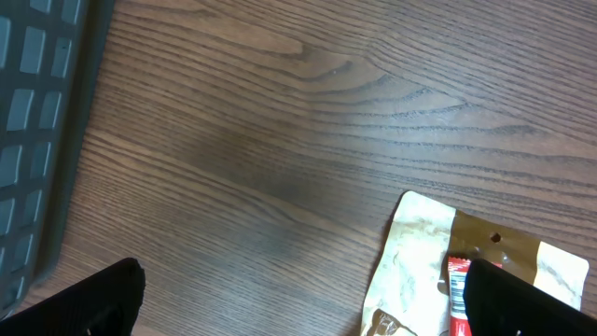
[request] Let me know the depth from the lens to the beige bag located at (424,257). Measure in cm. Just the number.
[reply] 24.3
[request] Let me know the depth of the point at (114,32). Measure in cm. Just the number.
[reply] 24.6
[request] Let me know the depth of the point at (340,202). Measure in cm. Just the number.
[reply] 24.8
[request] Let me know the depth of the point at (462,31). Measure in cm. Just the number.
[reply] 22.3
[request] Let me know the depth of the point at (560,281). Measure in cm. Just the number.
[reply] 23.4
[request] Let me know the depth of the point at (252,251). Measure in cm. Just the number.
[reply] 26.1
